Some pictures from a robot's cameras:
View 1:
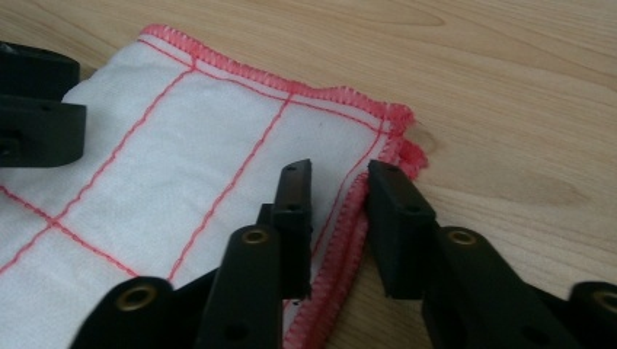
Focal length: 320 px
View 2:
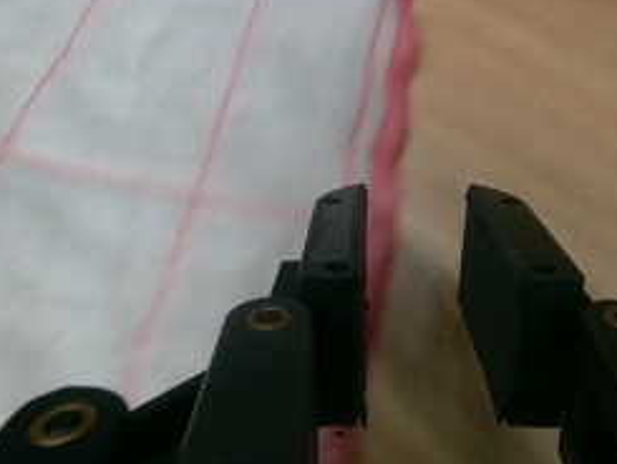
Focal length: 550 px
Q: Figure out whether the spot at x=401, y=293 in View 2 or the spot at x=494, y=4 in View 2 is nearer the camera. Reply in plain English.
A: The spot at x=401, y=293 in View 2, by the look of it.
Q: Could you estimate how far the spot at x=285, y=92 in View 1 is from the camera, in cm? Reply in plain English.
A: It's about 11.3 cm away.
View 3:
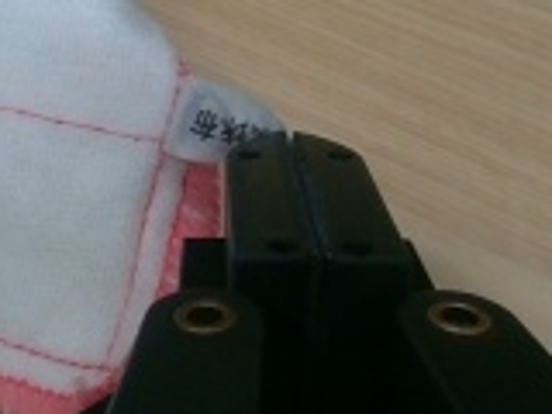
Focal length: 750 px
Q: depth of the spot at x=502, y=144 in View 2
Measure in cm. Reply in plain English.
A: Roughly 12.9 cm from the viewpoint.
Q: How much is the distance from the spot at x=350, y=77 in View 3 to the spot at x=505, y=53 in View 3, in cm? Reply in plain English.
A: Estimated: 3.9 cm.
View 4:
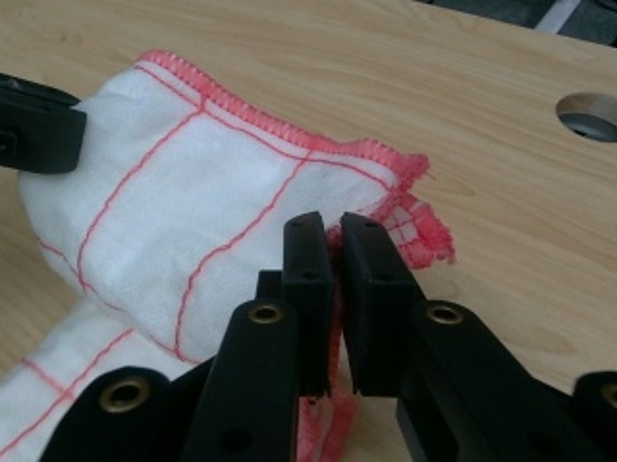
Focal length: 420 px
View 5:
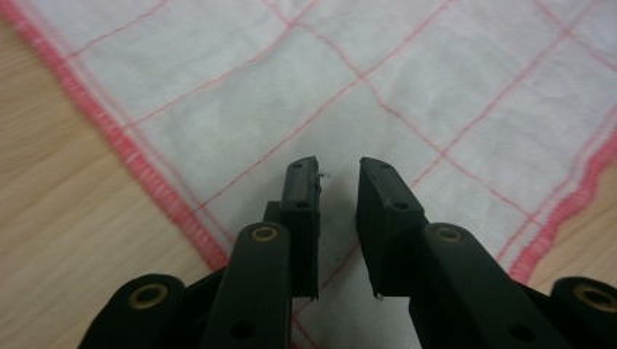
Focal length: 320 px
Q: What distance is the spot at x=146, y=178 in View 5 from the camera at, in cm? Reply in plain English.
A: Estimated at 11.6 cm.
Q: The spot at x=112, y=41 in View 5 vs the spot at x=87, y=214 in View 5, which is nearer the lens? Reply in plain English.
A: The spot at x=87, y=214 in View 5.
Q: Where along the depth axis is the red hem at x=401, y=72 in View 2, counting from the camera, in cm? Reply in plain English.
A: Somewhere near 14.0 cm.
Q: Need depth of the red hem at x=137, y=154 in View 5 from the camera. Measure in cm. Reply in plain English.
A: It's roughly 12.0 cm from the lens.
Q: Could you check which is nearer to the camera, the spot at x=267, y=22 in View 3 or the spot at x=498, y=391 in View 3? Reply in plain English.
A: The spot at x=498, y=391 in View 3 is nearer.
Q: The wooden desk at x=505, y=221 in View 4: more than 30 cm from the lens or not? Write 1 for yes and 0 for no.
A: 0
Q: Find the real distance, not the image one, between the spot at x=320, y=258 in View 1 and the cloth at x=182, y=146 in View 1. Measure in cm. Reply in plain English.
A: They're about 6.6 cm apart.
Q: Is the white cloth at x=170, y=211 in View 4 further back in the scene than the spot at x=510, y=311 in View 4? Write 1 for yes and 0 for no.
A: 0
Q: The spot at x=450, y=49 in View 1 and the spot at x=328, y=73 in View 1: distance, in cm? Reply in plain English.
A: Just about 5.5 cm.
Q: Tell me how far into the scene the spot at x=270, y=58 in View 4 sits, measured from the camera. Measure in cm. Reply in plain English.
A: 32.8 cm, roughly.
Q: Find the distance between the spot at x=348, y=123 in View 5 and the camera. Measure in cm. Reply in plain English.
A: About 12.9 cm.
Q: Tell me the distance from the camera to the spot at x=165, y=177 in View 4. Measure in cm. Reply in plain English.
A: Roughly 12.8 cm from the viewpoint.
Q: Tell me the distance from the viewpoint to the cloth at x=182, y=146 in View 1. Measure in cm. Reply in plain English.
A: I'd estimate 11.7 cm.
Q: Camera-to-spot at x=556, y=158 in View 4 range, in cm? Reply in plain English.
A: Looks like 25.1 cm.
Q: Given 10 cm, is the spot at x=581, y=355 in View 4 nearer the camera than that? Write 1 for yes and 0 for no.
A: 0
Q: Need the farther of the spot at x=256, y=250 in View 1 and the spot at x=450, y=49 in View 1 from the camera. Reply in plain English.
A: The spot at x=450, y=49 in View 1, I'd say.
